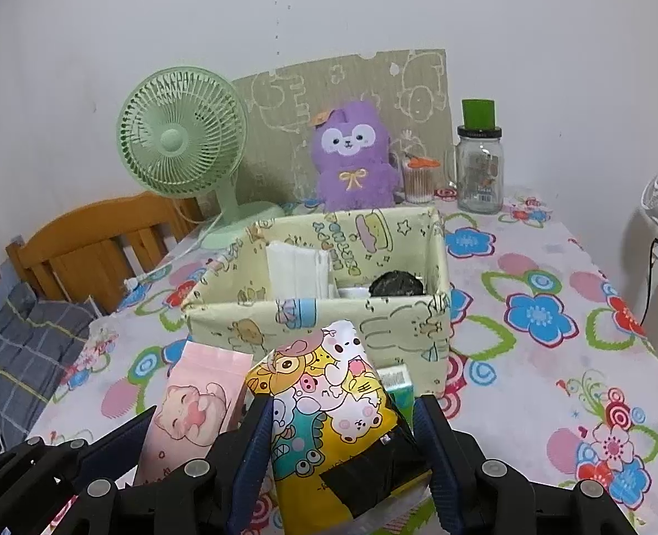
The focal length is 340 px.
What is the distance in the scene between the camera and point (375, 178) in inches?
21.34

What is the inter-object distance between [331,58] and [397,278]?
0.48 meters

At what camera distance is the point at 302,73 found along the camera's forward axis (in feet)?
1.91

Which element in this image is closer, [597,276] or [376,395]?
[376,395]

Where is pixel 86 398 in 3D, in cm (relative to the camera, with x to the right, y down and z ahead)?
(-30.1, 14.5, 31.6)

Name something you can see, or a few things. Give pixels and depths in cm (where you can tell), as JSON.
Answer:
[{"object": "yellow tissue pack", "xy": [331, 425], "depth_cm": 10.4}, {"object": "green tissue pack", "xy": [399, 389]}]

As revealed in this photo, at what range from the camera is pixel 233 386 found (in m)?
0.13

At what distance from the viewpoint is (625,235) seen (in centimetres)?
59.1

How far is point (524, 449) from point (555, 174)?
61.0 centimetres

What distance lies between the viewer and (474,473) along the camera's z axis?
0.220 feet

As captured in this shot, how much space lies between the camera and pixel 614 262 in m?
0.63

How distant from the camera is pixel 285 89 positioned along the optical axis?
60.4 cm

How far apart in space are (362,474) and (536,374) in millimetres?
228

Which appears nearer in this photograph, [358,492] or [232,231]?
[358,492]

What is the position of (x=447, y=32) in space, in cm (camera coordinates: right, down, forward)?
(20.6, -44.2, 49.3)

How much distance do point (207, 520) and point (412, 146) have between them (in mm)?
665

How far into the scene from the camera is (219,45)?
1.843ft

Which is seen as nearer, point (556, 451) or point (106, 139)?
point (556, 451)
